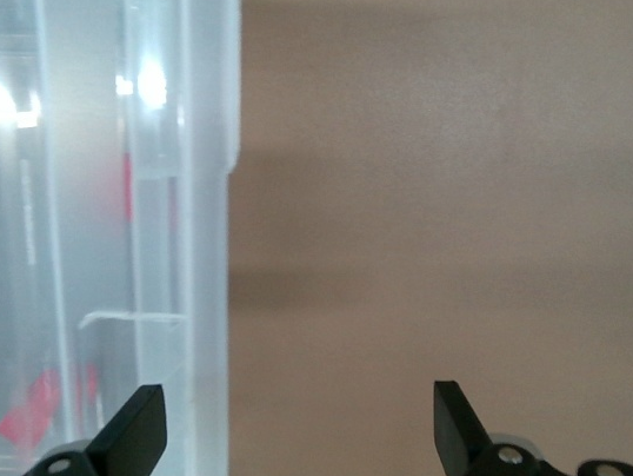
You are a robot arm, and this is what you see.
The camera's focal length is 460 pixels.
Seen from the camera, which is farther off, the point at (x=157, y=66) or the point at (x=371, y=100)?
Answer: point at (x=371, y=100)
What's the camera depth reading for the point at (x=175, y=233) in m?
Answer: 0.254
Tell me the distance between the camera and the point at (x=557, y=98). I need it in m.
Answer: 0.309
